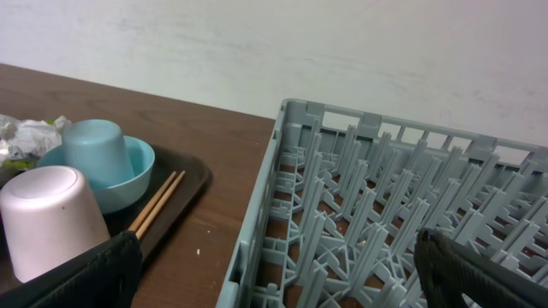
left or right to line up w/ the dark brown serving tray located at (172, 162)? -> left
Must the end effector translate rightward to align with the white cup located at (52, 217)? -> no
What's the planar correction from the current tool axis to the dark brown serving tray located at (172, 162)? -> left by 14.8 cm, then down by 11.1 cm
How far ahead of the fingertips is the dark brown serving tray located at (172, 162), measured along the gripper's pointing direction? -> 29.3 cm
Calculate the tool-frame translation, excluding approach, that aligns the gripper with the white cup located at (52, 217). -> left by 16.6 cm, then down by 6.0 cm
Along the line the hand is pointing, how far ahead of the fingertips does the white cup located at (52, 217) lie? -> 9.6 cm
